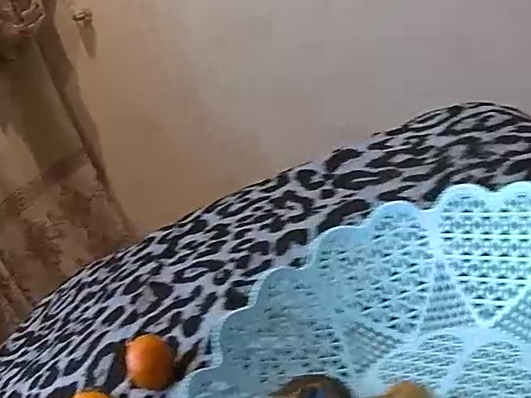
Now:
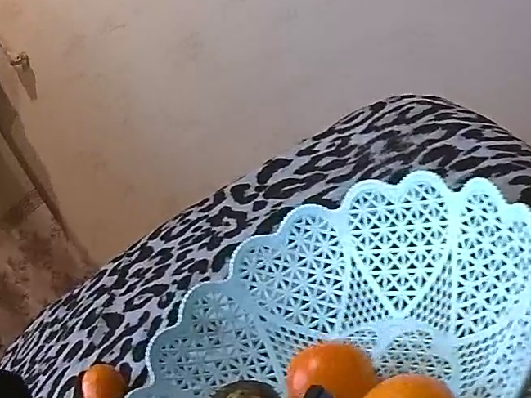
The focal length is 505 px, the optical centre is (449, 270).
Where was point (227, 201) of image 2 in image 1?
[292, 185]
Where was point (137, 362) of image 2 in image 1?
[187, 337]
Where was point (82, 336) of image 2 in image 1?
[124, 301]
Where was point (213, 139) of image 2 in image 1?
[270, 120]
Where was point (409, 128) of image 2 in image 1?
[490, 136]
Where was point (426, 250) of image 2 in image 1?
[520, 262]
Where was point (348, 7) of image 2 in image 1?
[422, 7]
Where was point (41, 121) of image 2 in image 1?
[97, 80]
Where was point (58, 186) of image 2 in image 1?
[106, 147]
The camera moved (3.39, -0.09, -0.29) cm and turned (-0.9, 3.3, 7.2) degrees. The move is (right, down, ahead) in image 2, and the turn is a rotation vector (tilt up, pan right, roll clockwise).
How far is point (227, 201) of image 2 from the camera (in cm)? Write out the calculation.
In image 1: (292, 185)
Lens distortion: too large to triangulate
Estimated depth ≈ 53.4 cm
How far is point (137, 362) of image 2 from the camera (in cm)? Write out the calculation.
In image 1: (187, 337)
Lens distortion: too large to triangulate
Estimated depth ≈ 34.4 cm
